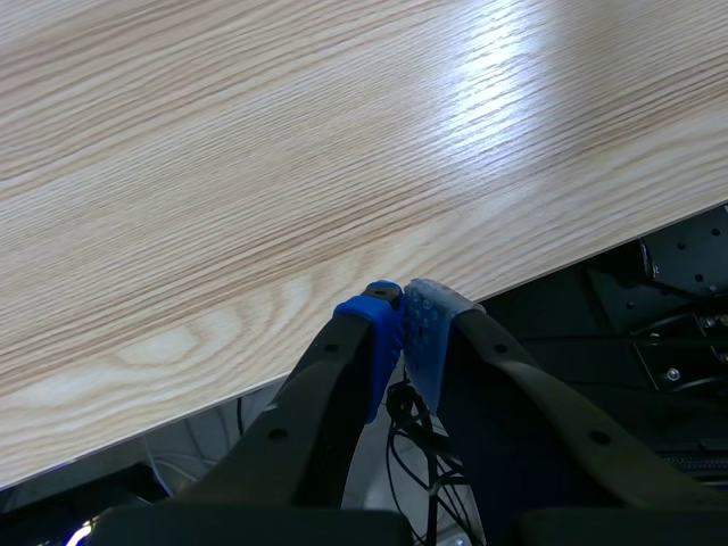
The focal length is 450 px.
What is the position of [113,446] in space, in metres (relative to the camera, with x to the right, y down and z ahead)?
(-0.104, 0.067, 0.180)

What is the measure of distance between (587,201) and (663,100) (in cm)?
5.2

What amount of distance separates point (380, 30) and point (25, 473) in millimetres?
241

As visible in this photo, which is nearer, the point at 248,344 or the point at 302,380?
the point at 302,380

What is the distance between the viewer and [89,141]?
20.5 centimetres

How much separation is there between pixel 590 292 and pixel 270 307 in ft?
0.974

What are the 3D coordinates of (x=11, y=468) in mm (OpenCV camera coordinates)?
(-147, 77, 183)

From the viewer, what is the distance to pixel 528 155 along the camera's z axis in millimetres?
178

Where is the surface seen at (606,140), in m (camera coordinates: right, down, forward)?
(0.095, -0.056, 0.176)

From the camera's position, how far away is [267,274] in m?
0.183

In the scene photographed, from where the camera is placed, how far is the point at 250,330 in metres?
0.180

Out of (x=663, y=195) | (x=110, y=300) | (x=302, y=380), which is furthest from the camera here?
(x=110, y=300)

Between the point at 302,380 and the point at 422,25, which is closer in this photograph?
the point at 302,380

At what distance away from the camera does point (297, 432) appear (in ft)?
0.220

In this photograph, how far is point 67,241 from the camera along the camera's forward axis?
0.649ft

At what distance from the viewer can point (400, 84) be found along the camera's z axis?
0.625 feet

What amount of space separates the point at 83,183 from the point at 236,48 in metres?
0.093

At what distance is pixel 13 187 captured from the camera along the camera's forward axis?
0.677ft

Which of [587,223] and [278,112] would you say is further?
[278,112]

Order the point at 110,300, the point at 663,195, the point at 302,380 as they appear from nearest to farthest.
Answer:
the point at 302,380 → the point at 663,195 → the point at 110,300

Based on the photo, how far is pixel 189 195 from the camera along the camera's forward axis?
19.4 centimetres

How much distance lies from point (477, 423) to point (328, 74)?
164 mm

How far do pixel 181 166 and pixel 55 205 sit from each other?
0.205 ft
